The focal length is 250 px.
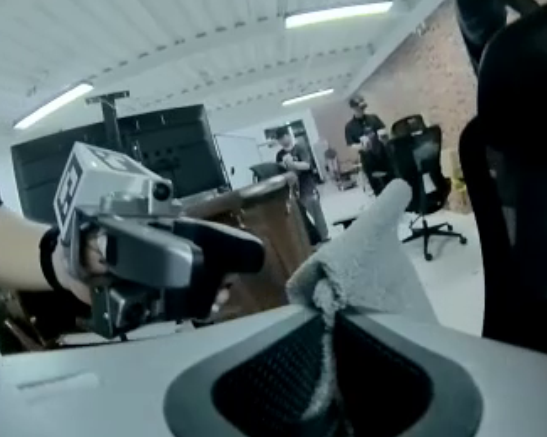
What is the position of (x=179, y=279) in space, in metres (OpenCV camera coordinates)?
(-0.050, 0.033, 0.136)

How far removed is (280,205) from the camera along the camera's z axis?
0.616 metres

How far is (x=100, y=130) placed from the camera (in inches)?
50.17

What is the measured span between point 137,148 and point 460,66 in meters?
2.989

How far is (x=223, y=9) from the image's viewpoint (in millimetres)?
2054

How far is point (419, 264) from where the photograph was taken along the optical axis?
6.195 ft

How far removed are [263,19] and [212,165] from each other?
6.574 feet

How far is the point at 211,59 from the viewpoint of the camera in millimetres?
3017

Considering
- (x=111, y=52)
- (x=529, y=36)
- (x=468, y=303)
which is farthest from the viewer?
(x=111, y=52)

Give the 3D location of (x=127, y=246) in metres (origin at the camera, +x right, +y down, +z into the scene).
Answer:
(-0.089, 0.018, 0.152)

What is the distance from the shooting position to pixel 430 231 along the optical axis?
2102mm

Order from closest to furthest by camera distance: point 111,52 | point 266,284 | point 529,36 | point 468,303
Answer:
1. point 529,36
2. point 266,284
3. point 468,303
4. point 111,52

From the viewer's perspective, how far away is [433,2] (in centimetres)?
177.2

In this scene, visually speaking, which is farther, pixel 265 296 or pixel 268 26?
pixel 268 26

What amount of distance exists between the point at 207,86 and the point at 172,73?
2.550ft

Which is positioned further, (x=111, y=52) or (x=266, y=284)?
(x=111, y=52)

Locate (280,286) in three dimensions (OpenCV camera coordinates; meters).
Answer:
(0.014, 0.167, 0.629)

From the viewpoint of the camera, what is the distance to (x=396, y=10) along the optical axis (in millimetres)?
2296

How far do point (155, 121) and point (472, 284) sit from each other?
2.277 meters

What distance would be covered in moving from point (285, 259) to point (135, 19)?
2.633m

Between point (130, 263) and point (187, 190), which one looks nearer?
point (130, 263)

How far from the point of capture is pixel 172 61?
2556mm

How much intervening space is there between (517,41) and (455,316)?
1540mm
